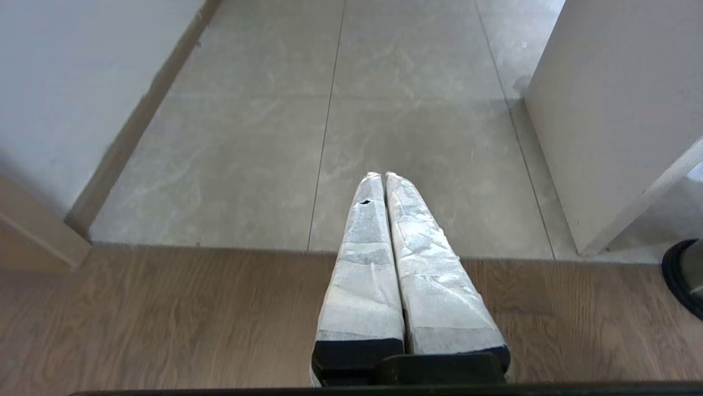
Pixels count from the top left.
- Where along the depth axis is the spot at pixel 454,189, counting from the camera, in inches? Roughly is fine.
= 39
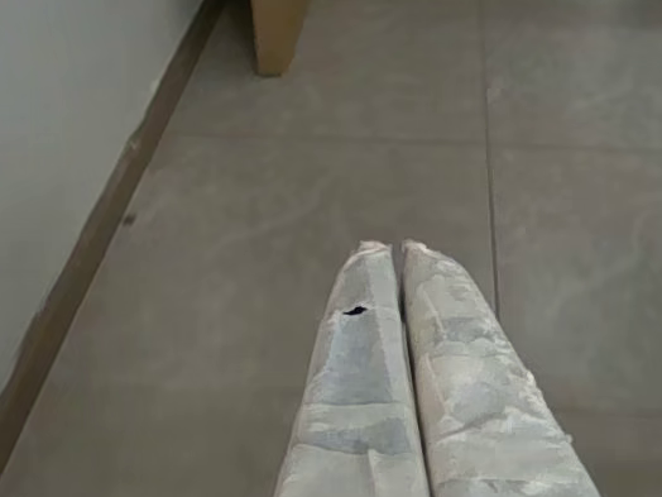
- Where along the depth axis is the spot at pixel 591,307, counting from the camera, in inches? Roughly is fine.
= 46
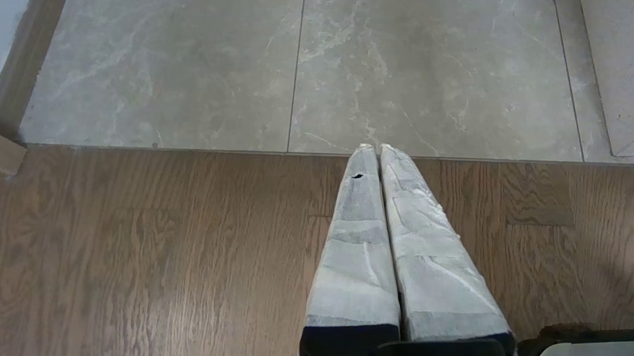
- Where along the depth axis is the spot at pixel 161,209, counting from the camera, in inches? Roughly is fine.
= 31
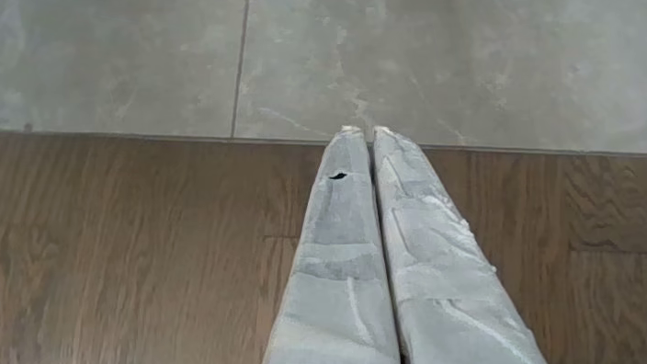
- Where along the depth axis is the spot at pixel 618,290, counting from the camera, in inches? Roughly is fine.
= 29
